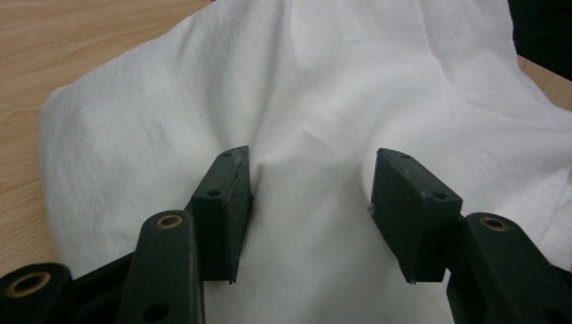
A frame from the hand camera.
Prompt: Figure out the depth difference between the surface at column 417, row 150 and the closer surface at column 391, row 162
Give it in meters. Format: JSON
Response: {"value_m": 0.062}

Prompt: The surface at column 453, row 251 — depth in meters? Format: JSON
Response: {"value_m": 0.071}

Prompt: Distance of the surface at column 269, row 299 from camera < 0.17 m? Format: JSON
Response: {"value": true}

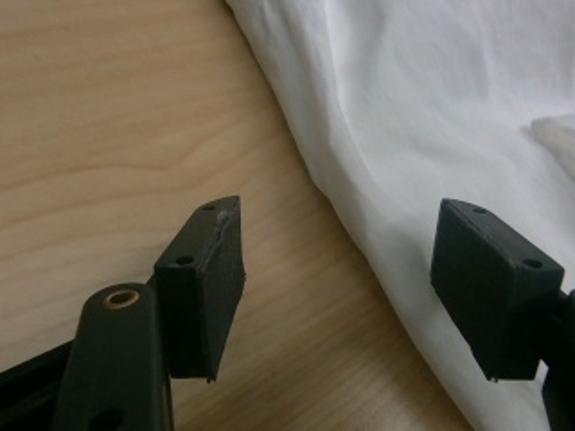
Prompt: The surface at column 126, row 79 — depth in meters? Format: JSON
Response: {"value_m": 0.157}

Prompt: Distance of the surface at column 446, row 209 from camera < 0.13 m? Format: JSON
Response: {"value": true}

